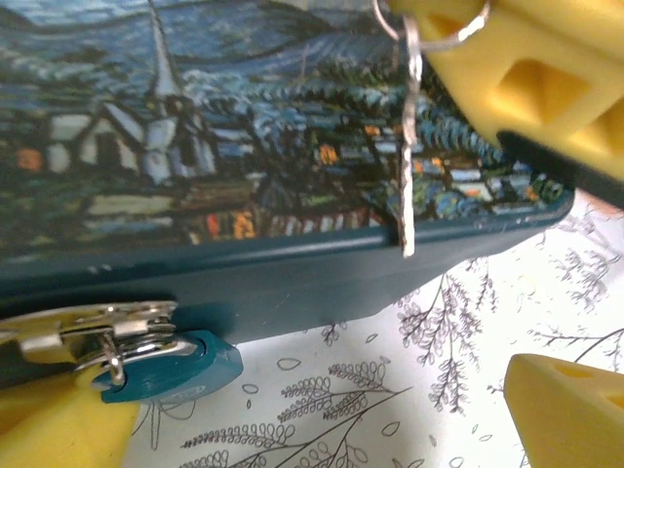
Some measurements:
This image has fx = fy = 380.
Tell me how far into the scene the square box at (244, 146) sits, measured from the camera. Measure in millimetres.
53 mm
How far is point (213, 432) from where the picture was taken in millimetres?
101 mm
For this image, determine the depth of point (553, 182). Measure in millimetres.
69 mm
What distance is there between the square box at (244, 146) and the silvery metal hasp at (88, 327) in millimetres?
35 mm
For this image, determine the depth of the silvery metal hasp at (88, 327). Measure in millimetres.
56 mm
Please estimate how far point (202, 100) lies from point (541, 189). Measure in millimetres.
60 mm
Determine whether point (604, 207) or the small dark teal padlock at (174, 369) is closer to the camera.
the small dark teal padlock at (174, 369)
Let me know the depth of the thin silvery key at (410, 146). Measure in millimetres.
61 mm
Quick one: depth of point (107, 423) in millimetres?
81 mm
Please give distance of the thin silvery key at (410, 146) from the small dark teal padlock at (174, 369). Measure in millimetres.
61 mm
